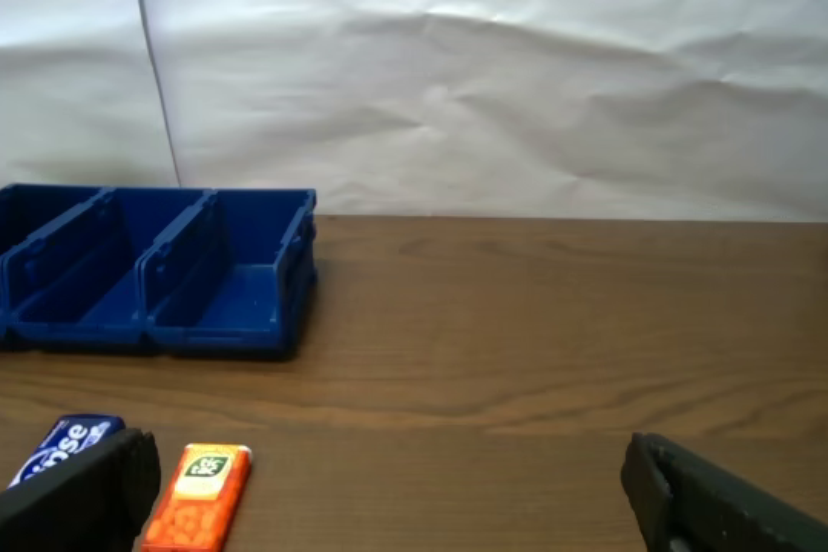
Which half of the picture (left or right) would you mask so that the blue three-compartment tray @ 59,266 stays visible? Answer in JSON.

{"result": "right"}

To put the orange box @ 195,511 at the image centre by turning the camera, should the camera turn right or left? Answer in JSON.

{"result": "left"}

